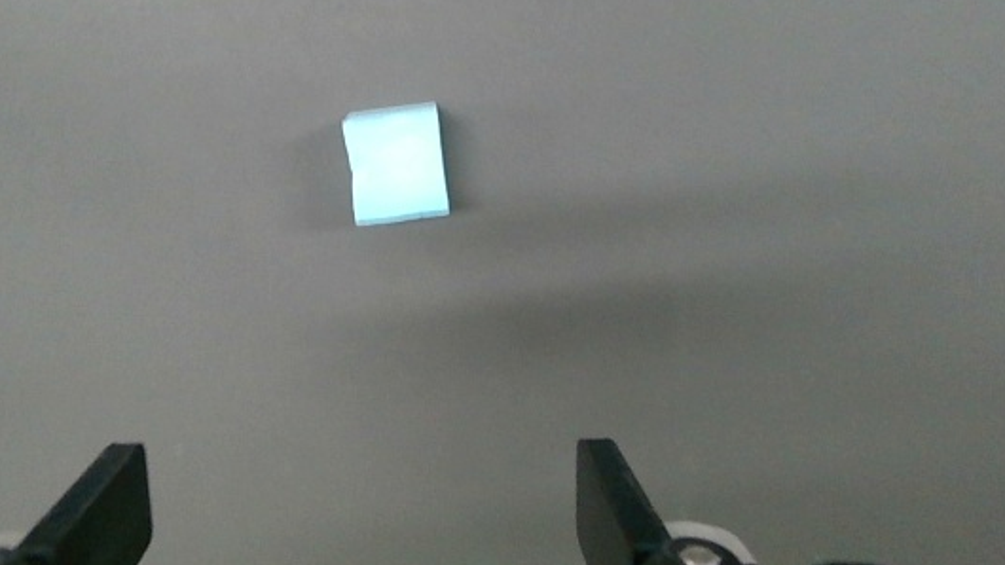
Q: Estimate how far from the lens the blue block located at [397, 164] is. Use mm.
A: around 446mm
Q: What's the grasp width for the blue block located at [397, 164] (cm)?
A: around 5.8cm
